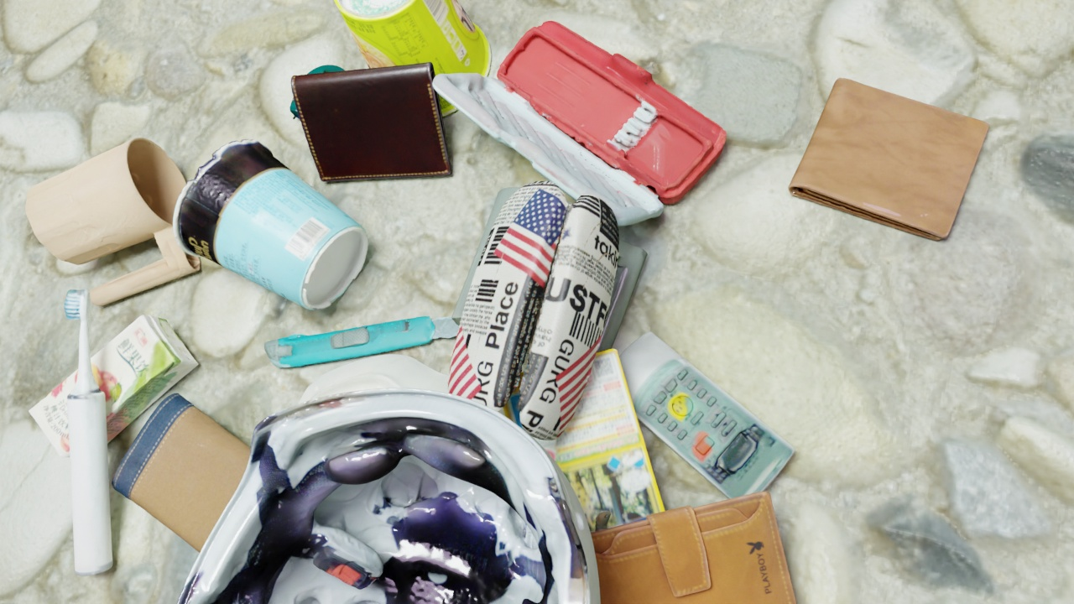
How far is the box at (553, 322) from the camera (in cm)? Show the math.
Edge pixels: (556, 196), (543, 440)
Physical size ≈ 16.0 cm
Size in pixels = √((556 - 543)² + (440 - 196)²) = 244 px
Focal length ≈ 770 px
Depth = focal length × physical size / size in pixels = 770 × 16.0 / 244 = 50.5 cm
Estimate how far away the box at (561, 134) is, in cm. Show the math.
Edge pixels: (434, 81), (724, 144)
Physical size ≈ 23.5 cm
Size in pixels = √((724 - 434)² + (144 - 81)²) = 297 px
Depth = focal length × physical size / size in pixels = 770 × 23.5 / 297 = 60.9 cm
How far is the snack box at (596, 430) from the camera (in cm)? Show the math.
Edge pixels: (597, 353), (646, 517)
Physical size ≈ 11.6 cm
Size in pixels = √((646 - 597)² + (517 - 353)²) = 171 px
Depth = focal length × physical size / size in pixels = 770 × 11.6 / 171 = 52.2 cm
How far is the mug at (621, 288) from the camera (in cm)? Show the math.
Edge pixels: (476, 250), (629, 307)
Physical size ≈ 12.1 cm
Size in pixels = √((629 - 476)² + (307 - 250)²) = 163 px
Depth = focal length × physical size / size in pixels = 770 × 12.1 / 163 = 57.2 cm
